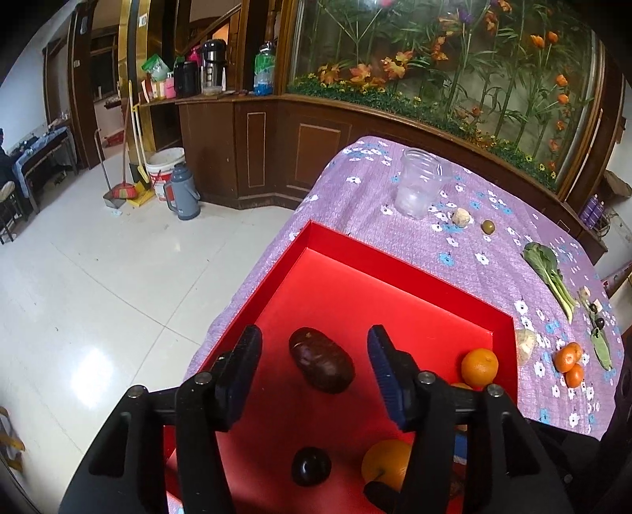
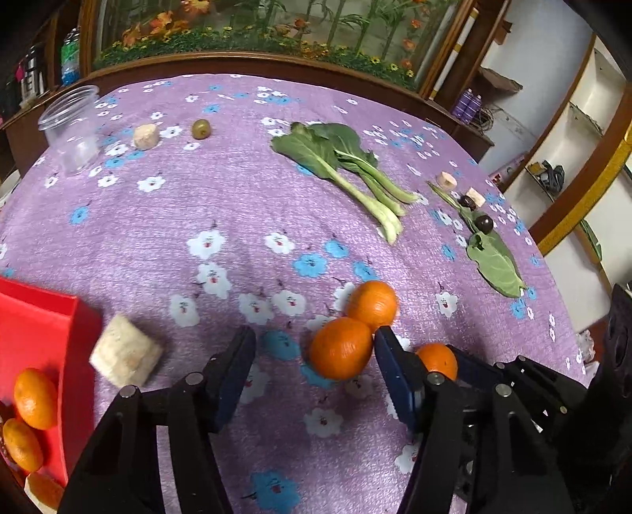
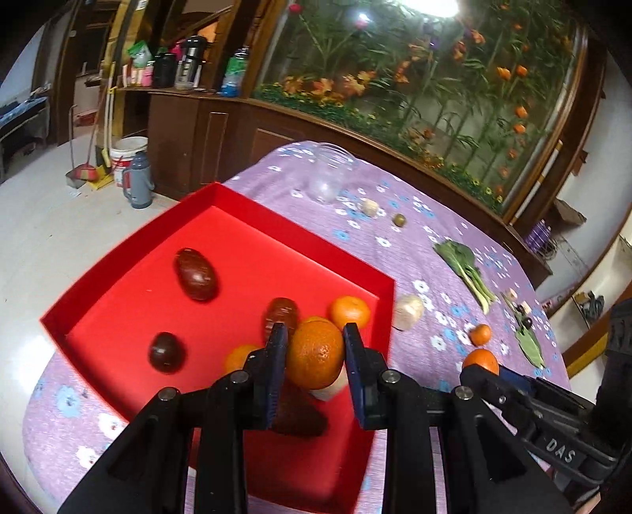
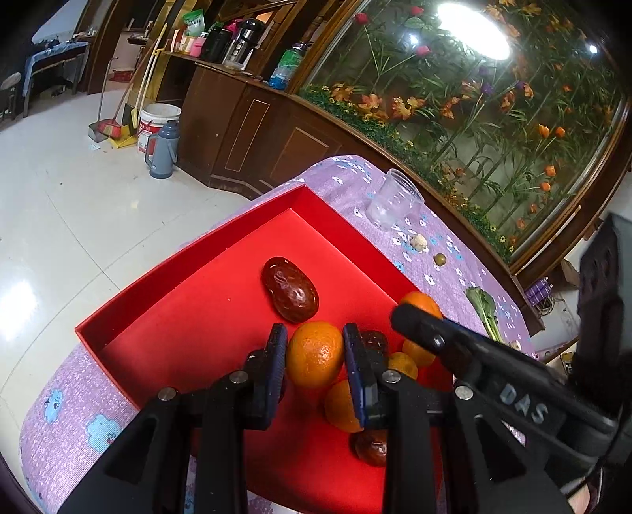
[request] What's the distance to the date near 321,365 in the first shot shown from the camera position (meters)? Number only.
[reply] 0.142
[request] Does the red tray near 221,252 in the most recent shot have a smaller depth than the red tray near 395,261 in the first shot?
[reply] yes
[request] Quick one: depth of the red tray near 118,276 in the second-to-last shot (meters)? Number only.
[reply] 0.156
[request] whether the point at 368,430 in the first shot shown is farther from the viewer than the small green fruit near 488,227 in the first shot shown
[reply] no
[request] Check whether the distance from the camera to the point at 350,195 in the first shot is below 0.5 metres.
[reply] yes
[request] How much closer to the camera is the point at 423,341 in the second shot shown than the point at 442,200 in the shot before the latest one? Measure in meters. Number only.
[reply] 1.102
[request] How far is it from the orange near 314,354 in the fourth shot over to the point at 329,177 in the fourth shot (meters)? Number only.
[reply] 0.360
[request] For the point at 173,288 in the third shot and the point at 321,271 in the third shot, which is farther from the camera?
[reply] point at 321,271 in the third shot
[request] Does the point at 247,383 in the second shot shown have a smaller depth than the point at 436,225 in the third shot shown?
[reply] yes
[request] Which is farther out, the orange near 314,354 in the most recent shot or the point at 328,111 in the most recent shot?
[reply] point at 328,111 in the most recent shot
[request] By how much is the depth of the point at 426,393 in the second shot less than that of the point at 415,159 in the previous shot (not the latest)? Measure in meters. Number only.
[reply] 1.126
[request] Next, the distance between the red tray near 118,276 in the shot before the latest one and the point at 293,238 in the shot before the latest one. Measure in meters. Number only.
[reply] 0.183
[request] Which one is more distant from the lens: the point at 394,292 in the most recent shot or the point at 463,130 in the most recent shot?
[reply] point at 463,130 in the most recent shot
